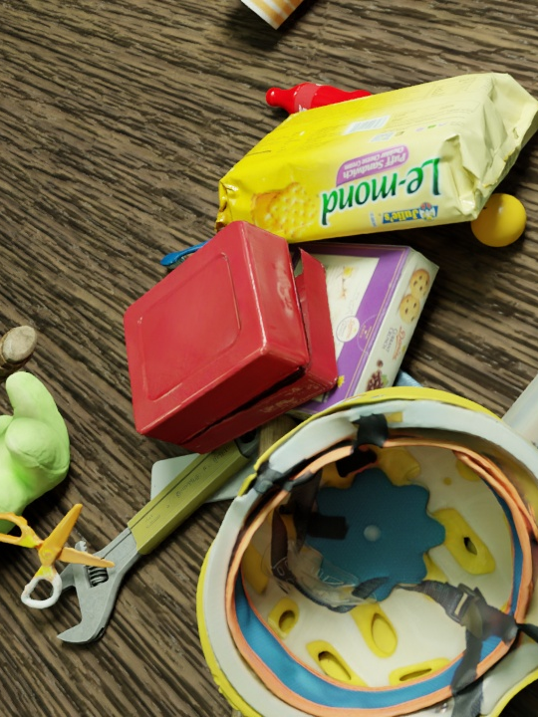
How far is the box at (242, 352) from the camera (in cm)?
71.6
